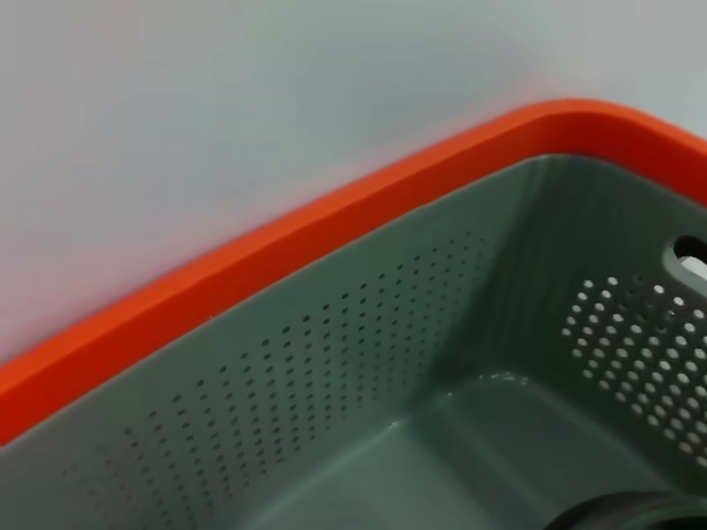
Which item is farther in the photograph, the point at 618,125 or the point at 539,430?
the point at 539,430

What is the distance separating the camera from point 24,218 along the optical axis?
188 mm

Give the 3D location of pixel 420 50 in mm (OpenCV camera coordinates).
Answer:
(26, -77, 236)

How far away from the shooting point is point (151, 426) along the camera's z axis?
0.818 ft

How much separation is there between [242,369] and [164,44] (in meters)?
0.131

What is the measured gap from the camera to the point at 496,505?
36.1cm

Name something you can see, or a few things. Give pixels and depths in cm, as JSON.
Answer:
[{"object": "storage bin", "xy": [365, 377], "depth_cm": 33.7}]

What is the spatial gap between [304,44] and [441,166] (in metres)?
0.083

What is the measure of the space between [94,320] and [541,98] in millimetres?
206

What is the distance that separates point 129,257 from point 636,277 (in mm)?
232

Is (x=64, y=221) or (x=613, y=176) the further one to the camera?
(x=613, y=176)

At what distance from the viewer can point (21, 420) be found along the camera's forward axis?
205 mm

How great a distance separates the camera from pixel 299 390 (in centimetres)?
30.6

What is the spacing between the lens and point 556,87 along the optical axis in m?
0.299

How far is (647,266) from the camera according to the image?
12.31 inches

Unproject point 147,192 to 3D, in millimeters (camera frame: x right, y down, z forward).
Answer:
(-60, -23, 205)

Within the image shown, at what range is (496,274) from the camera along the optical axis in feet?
1.145

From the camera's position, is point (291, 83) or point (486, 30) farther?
point (486, 30)
